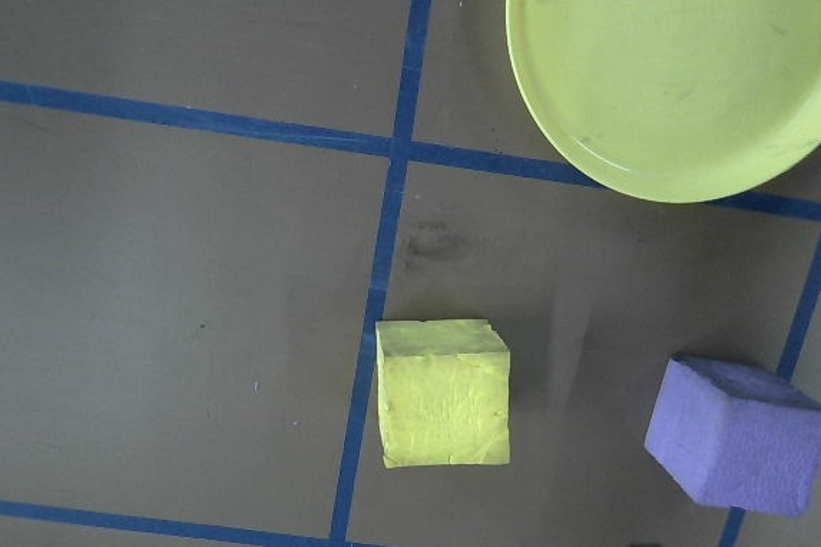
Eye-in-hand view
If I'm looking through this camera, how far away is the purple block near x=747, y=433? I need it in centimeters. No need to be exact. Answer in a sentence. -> The purple block near x=747, y=433 lies at roughly 32 centimeters from the camera.
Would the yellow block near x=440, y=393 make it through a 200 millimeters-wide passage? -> yes
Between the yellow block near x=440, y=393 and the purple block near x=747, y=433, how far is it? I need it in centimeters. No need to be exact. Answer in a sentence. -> The Euclidean distance from the purple block near x=747, y=433 to the yellow block near x=440, y=393 measures 15 centimeters.
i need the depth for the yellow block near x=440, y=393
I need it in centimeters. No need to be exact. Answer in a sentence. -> The camera sees the yellow block near x=440, y=393 at a depth of 32 centimeters.
